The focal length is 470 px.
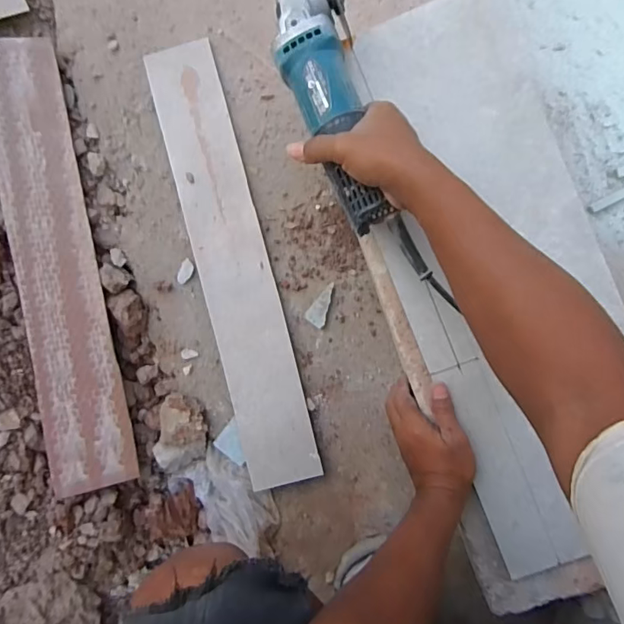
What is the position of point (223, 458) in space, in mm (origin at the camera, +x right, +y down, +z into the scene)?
(-119, 198, 640)

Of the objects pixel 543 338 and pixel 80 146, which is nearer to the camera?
pixel 543 338

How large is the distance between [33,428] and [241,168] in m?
0.43

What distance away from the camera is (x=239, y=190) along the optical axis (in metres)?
0.63

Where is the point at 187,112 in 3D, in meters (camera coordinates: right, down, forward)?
(-0.167, -0.268, 0.638)

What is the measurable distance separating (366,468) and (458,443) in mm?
189

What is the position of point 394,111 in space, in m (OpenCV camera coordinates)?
(0.074, -0.179, 0.420)

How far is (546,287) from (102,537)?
0.59m

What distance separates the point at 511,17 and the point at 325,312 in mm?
449

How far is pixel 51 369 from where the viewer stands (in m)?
0.61

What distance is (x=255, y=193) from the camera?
637 millimetres

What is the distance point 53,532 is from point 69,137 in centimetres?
51.2

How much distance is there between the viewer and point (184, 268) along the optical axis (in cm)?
64.7

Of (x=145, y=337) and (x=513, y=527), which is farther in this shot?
(x=145, y=337)

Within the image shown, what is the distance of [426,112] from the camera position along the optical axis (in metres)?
0.50

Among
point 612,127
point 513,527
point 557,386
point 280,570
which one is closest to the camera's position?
point 557,386

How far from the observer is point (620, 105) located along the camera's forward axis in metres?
0.58

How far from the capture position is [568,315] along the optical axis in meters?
0.30

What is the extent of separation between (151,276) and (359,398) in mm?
330

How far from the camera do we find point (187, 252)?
0.65 m

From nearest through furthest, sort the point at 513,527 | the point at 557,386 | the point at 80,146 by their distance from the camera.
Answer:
the point at 557,386
the point at 513,527
the point at 80,146

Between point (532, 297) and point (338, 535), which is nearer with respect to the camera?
point (532, 297)

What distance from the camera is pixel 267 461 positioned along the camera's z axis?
24.25 inches
